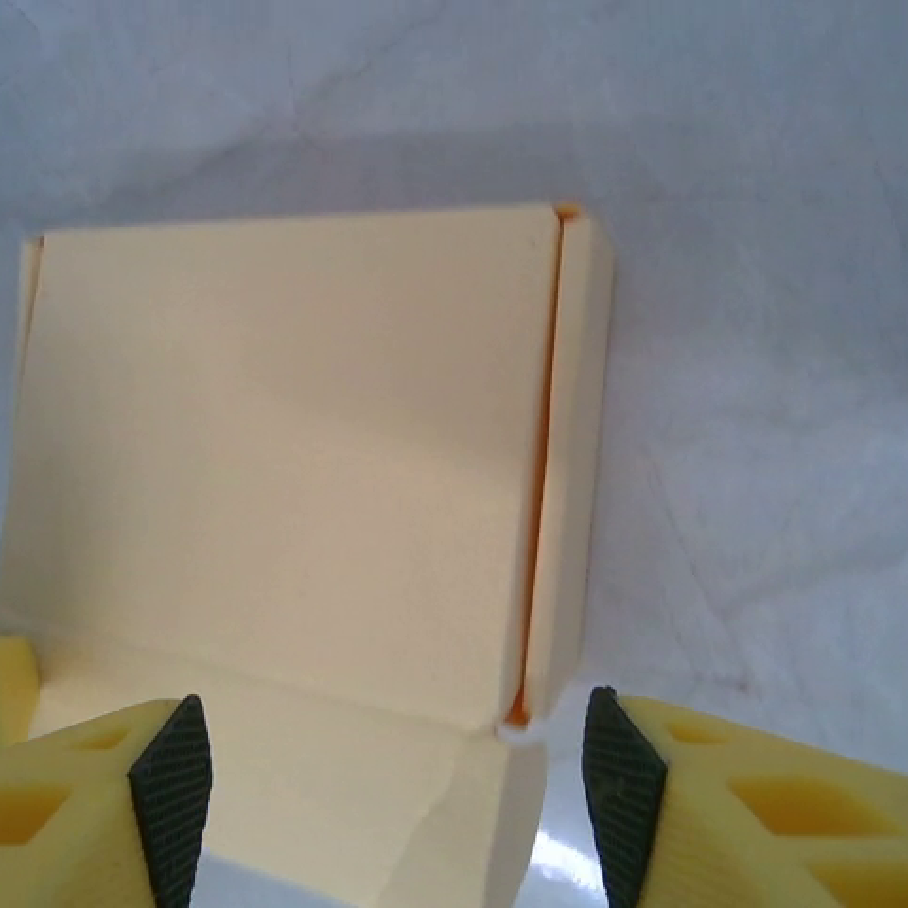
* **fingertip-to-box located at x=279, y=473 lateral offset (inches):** left by 0.9
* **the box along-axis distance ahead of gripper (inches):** 2.9
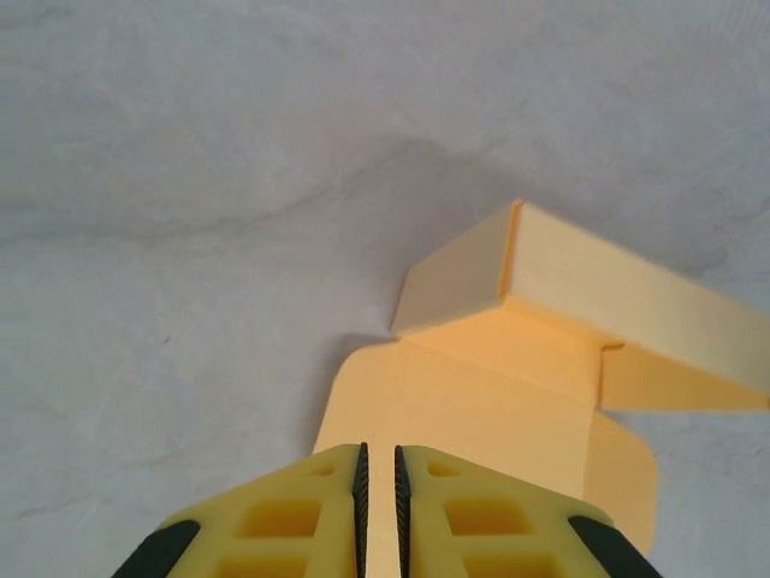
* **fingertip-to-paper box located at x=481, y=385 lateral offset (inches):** right by 2.4
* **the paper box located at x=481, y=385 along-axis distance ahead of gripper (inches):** 6.1
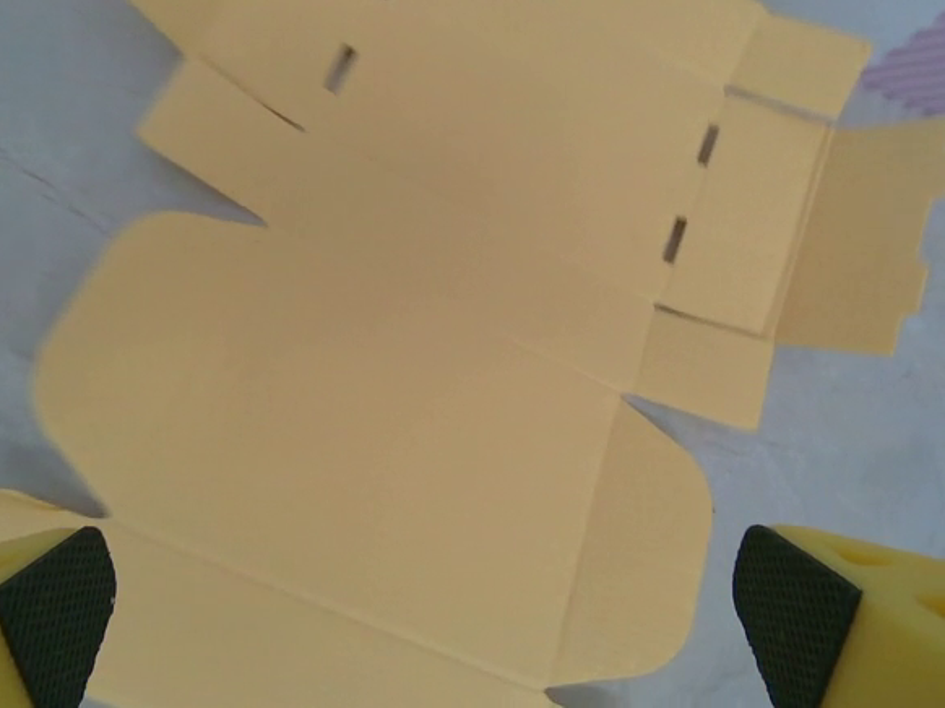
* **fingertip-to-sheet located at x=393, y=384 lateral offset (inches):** left by 0.3
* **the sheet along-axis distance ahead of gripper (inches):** 4.4
